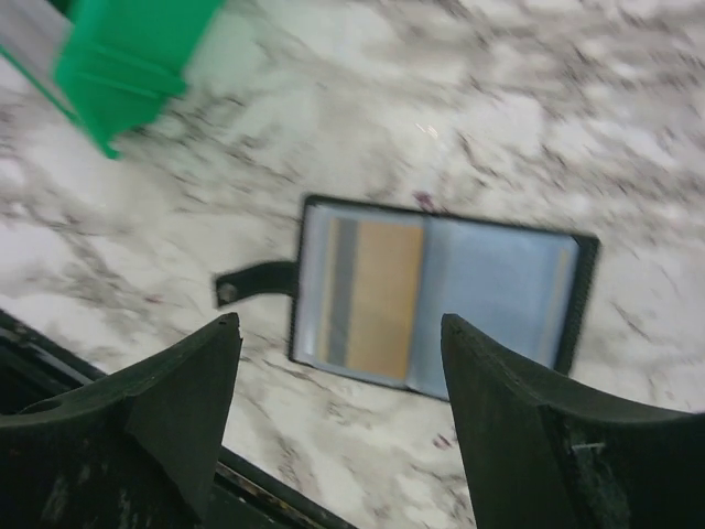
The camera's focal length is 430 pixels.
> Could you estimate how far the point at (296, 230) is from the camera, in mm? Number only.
259
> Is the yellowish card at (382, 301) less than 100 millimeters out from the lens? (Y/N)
N
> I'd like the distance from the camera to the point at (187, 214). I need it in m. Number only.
0.281
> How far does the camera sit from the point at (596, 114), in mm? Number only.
203
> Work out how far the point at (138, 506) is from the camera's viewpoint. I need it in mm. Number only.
80
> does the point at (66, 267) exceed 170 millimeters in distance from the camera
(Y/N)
Y
